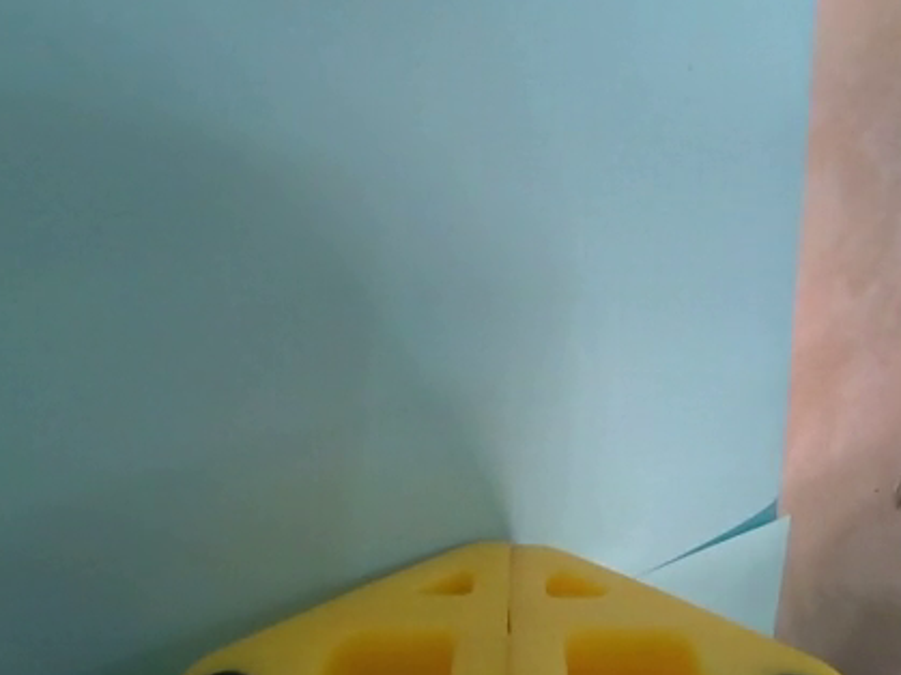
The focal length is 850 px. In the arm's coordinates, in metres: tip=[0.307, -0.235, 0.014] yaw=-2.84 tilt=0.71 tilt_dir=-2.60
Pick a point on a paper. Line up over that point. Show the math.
Paper: pixel (317, 123)
Going straight down, the gripper lands at: (496, 574)
Gap right in the picture ≈ -0.017 m
Gap up in the picture ≈ 0.052 m
Picture right, in the arm's axes = (cos(yaw), sin(yaw)) = (cos(-2.84), sin(-2.84)) = (-0.955, -0.297)
Picture up, in the arm's axes = (-sin(yaw), cos(yaw)) = (0.297, -0.955)
Move = gap right × picture right + gap up × picture up = -0.017 × (-0.955, -0.297) + 0.052 × (0.297, -0.955) = (0.032, -0.045) m
New position = tip + move = (0.307, -0.235) + (0.032, -0.045) = (0.339, -0.280) m
Distance to move = √(0.032² + (-0.045)²) = 0.055 m
Lined up already (within 0.02 m)? 0.055 ≥ 0.02, so no
